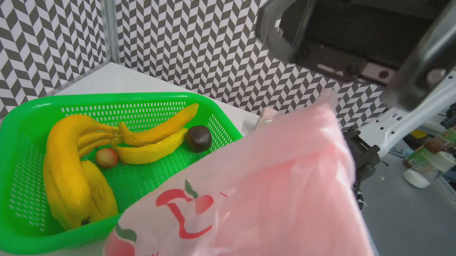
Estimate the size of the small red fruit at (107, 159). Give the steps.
Physical span ≈ 3.6 cm
Opposite edges: (107, 148), (107, 168)
Span in pixels = 168 - 148 = 20 px
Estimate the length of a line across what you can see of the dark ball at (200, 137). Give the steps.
Physical span ≈ 6.0 cm
Opposite edges: (186, 144), (210, 133)
Span in pixels = √((210 - 186)² + (144 - 133)²) = 26 px
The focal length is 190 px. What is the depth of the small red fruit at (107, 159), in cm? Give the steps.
Distance = focal length × physical span / span in pixels = 190 × 3.6 / 20 = 34.2 cm
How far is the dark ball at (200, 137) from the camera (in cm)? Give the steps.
Distance = focal length × physical span / span in pixels = 190 × 6.0 / 26 = 43.8 cm
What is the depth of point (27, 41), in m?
0.41
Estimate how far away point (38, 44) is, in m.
0.43
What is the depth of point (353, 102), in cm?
64.4
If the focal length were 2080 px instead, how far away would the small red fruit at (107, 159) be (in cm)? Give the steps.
Distance = focal length × physical span / span in pixels = 2080 × 3.6 / 20 = 374.4 cm
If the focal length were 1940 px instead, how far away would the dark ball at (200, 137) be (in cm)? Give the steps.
Distance = focal length × physical span / span in pixels = 1940 × 6.0 / 26 = 447.7 cm
